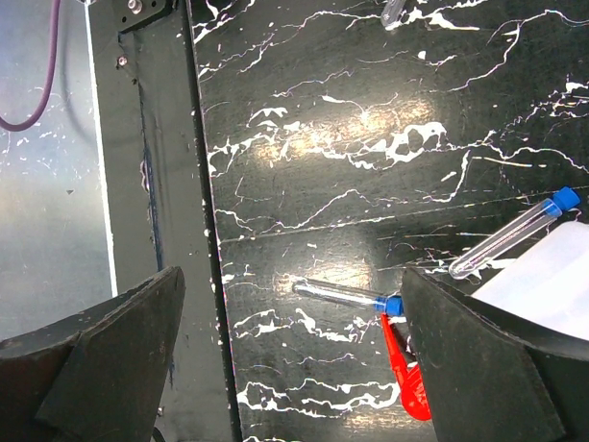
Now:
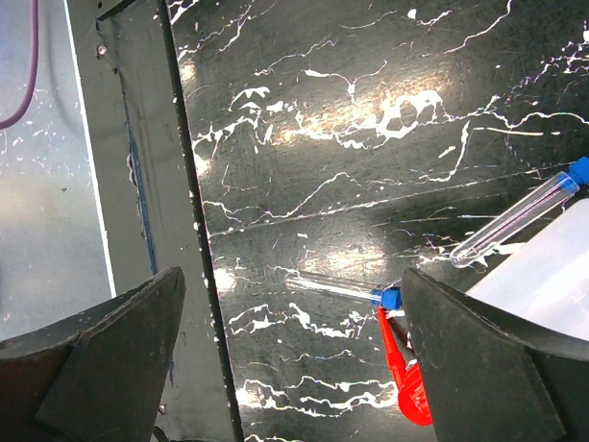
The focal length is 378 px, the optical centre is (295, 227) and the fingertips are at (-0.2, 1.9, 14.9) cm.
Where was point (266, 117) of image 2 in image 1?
[283, 135]
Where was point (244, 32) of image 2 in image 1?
[266, 56]
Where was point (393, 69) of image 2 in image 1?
[403, 101]
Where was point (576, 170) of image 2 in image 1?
[559, 198]
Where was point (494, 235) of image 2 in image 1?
[488, 251]
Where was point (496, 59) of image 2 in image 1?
[493, 99]
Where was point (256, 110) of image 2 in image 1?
[273, 127]
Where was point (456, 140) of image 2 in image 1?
[457, 167]
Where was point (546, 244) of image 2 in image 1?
[533, 260]
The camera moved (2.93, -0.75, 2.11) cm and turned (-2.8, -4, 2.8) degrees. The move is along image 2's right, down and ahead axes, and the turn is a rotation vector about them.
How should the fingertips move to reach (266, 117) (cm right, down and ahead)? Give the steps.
In image 1: (283, 135)
Lens distortion: small
With the camera's turn undone = (283, 135) rotated by (2.8, 4, -2.8) degrees = (304, 115)
Shift in x = 304 - 266 = 38 px
Pixels from centre = 304 - 295 = 9 px
Depth = (focal length * move right - pixels from centre * move ahead) / shift = (378 * 2.93 - 9 * 2.11) / 38 = (1107.54 - 18.99) / 38 = 1088.55 / 38 = 28.6 cm
Right of the camera = (x - centre x) * depth / focal length = (266 - 295) * 28.6 / 378 = -2.2 cm
Down from the camera = (y - centre y) * depth / focal length = (117 - 227) * 28.6 / 378 = -8.3 cm
Offset = (right, down, depth) - fingertips = (-2.2, -8.3, 28.6) - (-0.2, 1.9, 14.9) = (-2.0, -10.2, 13.7) cm
Between the fingers? no
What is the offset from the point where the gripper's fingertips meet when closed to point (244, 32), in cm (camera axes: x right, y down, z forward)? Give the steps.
In image 1: (266, 56)
Lens distortion: small
With the camera's turn undone = (266, 56) rotated by (2.8, 4, -2.8) degrees = (283, 35)
Shift in x = 283 - 244 = 39 px
Pixels from centre = 283 - 295 = -12 px
Depth = (focal length * move right - pixels from centre * move ahead) / shift = (378 * 2.93 - (-12) * 2.11) / 39 = (1107.54 - (-25.32)) / 39 = 1132.86 / 39 = 29.0 cm
Right of the camera = (x - centre x) * depth / focal length = (244 - 295) * 29.0 / 378 = -3.9 cm
Down from the camera = (y - centre y) * depth / focal length = (32 - 227) * 29.0 / 378 = -15.0 cm
Offset = (right, down, depth) - fingertips = (-3.9, -15.0, 29.0) - (-0.2, 1.9, 14.9) = (-3.7, -16.9, 14.1) cm
Between the fingers? no
